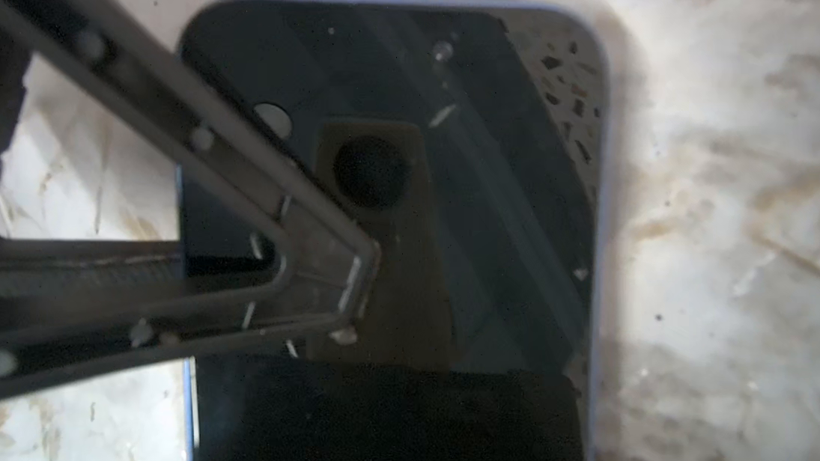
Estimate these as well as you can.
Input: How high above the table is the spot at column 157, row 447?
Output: It's 0.0 cm up.
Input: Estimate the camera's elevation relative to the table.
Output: It's 10.4 cm up.
